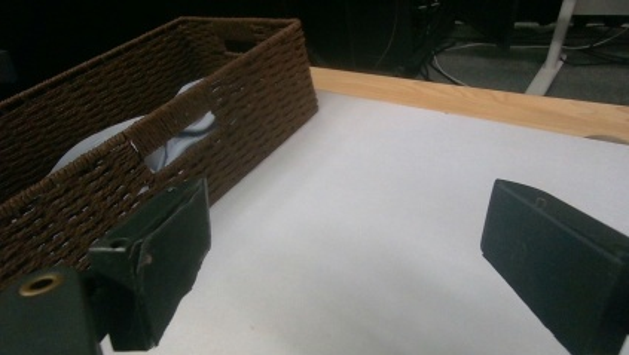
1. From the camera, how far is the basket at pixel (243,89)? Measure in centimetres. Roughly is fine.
33 cm.
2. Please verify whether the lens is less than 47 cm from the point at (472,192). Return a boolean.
True
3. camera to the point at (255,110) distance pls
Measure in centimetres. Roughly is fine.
36 cm.
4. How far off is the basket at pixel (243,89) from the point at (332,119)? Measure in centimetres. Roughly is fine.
13 cm.
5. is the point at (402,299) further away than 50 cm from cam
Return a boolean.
False
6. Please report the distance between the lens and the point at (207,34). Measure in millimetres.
492 mm.
